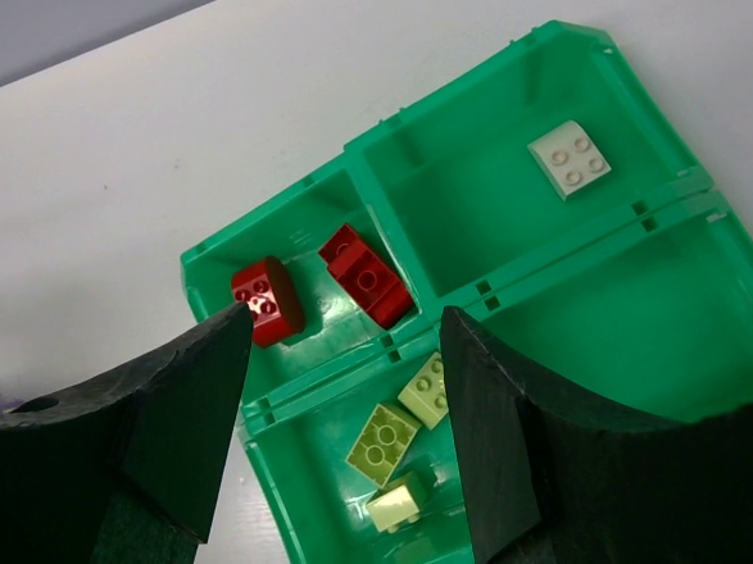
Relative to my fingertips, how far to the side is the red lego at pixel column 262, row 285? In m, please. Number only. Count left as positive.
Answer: 0.066
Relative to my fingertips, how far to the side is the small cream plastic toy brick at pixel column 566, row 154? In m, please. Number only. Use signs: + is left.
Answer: -0.136
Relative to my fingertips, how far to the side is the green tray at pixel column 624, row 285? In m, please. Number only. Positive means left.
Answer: -0.173
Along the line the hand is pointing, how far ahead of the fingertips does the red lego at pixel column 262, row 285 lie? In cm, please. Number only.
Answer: 13.0
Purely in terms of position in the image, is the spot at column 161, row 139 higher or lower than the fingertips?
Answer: higher
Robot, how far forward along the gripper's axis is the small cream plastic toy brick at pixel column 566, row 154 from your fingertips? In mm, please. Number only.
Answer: 177
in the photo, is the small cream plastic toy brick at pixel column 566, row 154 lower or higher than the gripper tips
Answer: higher
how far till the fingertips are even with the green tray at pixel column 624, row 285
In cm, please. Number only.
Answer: 11.1
